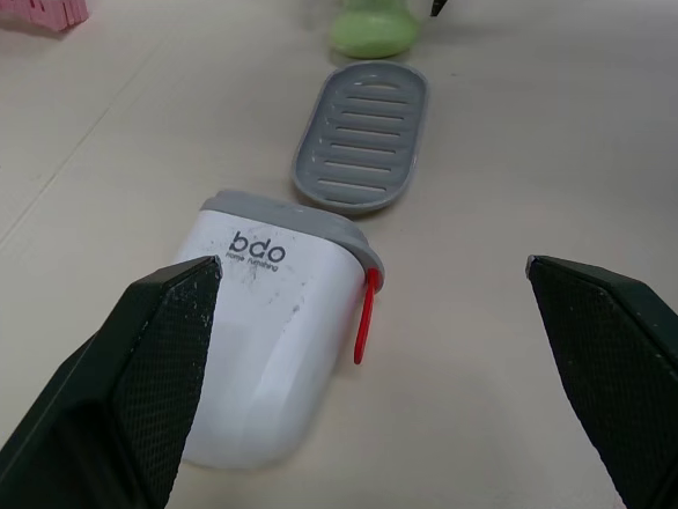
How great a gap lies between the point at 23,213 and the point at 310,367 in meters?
0.184

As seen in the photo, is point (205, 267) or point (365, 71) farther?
point (365, 71)

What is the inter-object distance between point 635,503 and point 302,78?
9.55 inches

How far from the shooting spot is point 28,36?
0.331 m

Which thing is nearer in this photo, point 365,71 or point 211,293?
point 211,293

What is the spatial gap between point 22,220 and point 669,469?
26.4cm

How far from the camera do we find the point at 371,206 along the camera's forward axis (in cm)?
19.0

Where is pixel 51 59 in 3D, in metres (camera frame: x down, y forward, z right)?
(-0.137, 0.310, -0.202)

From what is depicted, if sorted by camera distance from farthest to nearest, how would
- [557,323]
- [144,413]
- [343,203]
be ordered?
[343,203], [557,323], [144,413]

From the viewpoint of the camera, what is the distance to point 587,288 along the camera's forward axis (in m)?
0.081

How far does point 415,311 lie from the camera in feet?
0.546

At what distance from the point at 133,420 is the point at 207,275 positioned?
3.8 centimetres

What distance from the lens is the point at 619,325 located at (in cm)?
7.2

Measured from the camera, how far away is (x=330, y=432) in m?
0.147

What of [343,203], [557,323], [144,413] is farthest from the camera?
[343,203]

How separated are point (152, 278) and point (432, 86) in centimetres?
19.7

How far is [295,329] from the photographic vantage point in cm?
13.8

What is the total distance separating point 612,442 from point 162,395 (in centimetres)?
7.3

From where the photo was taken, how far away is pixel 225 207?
0.164 metres

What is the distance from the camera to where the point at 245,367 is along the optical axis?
5.20 inches

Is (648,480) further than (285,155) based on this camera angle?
No

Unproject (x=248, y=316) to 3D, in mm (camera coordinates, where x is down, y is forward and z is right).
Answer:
(19, 140, -28)

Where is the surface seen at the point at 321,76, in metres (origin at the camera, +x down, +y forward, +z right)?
(-0.101, 0.254, -0.010)
